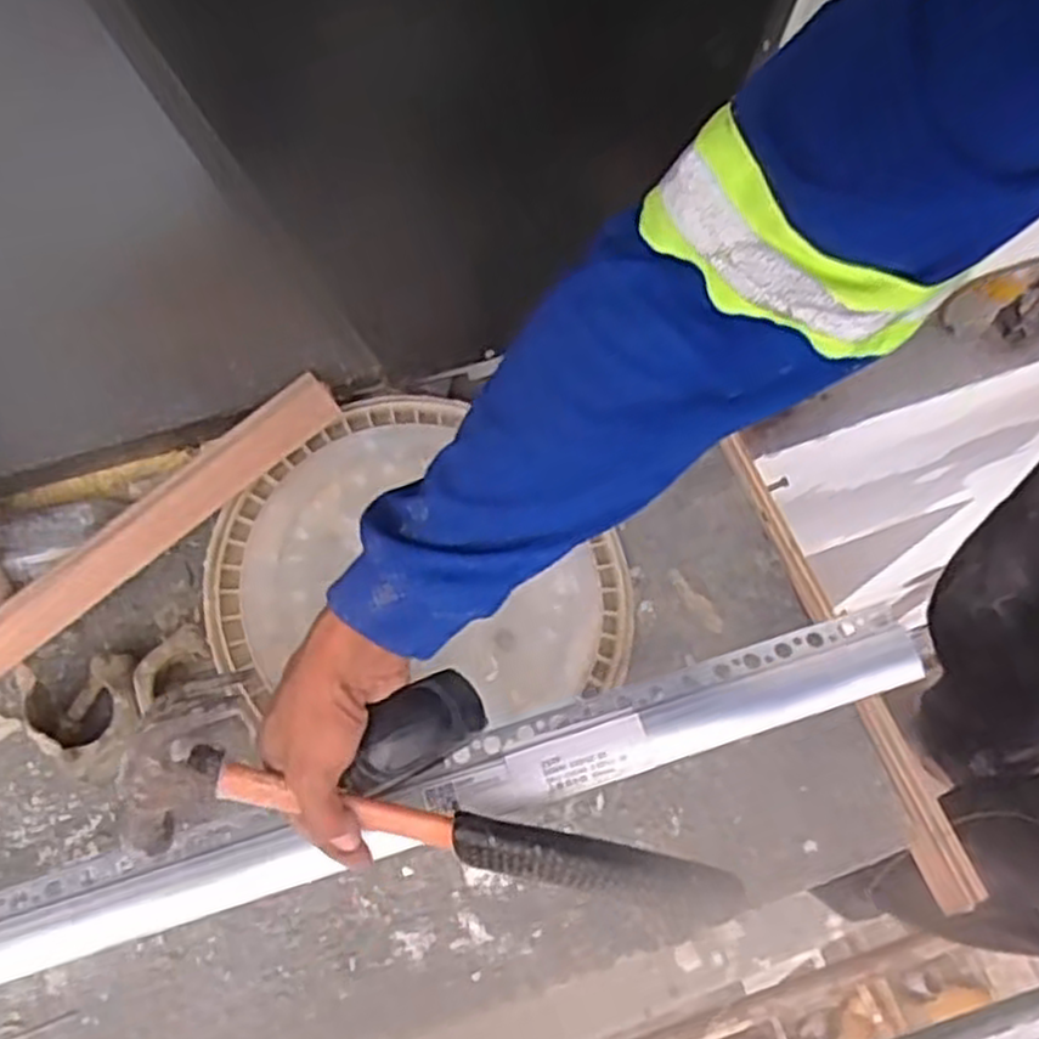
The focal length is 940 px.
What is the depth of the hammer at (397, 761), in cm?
48.5
